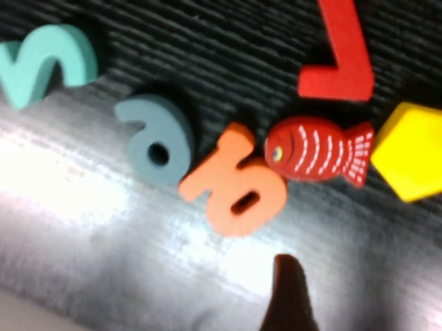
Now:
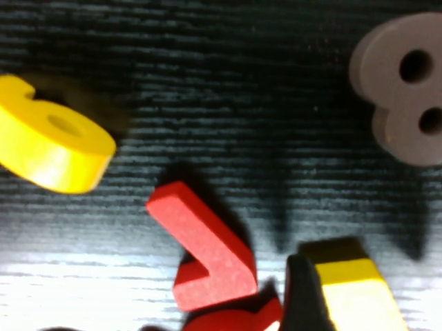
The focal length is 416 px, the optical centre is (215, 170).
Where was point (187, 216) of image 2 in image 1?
[347, 10]
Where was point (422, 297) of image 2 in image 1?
out of view
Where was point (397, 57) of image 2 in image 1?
out of view
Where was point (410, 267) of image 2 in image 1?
out of view
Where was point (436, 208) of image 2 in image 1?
out of view
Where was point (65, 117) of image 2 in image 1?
out of view
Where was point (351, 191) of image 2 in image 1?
out of view
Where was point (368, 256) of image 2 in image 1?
out of view
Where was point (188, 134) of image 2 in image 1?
out of view
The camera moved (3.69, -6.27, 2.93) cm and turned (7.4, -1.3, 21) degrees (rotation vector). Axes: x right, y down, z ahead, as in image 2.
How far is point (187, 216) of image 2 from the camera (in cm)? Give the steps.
Match in image 1: (347, 10)
Lens distortion: small
Without the rotation = (347, 10) rotated by (-7.4, 1.3, -21) degrees = (297, 31)
Parallax in y = 31 - 216 = -185 px
Pixels from centre = 31 - 170 = -139 px
Depth = (focal length * move down - pixels from centre * move ahead) / parallax = (416 * (-6.27) - (-139) * 2.93) / (-185) = (-2608.32 - (-407.27)) / (-185) = -2201.05 / (-185) = 11.9 cm
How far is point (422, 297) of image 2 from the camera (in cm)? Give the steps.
Match in image 1: out of view, so can't triangulate
Depth: about 13.6 cm
